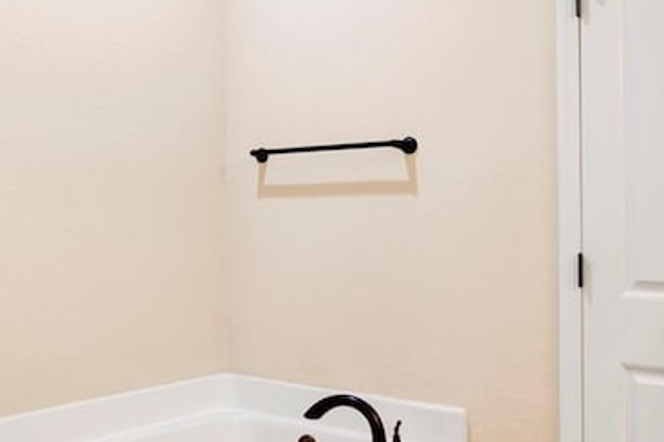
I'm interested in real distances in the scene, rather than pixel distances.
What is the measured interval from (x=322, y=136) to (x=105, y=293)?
0.90 meters

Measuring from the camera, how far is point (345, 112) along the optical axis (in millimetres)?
2494

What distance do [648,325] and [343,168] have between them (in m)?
1.08

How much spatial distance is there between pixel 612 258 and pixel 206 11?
1681mm

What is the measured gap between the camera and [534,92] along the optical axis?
2.13 metres

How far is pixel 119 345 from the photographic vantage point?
2.36 m

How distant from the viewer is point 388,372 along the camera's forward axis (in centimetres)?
237

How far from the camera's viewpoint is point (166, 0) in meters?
2.57

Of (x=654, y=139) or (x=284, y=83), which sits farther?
(x=284, y=83)

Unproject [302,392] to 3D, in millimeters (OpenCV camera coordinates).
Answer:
(-104, 597, 2514)

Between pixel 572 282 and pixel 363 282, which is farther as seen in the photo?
pixel 363 282

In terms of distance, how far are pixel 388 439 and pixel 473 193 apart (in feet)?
2.68

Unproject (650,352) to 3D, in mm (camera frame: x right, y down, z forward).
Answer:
(837, 347, 1913)

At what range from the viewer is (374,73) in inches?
95.7

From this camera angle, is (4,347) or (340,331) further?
(340,331)

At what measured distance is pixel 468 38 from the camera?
2250 mm

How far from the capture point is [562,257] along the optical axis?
2.05 metres

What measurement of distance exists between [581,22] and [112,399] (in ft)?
5.91

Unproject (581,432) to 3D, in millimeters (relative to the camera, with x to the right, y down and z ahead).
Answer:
(692, 585, 2004)

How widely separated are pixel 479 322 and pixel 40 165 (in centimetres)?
139

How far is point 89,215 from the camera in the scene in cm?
227
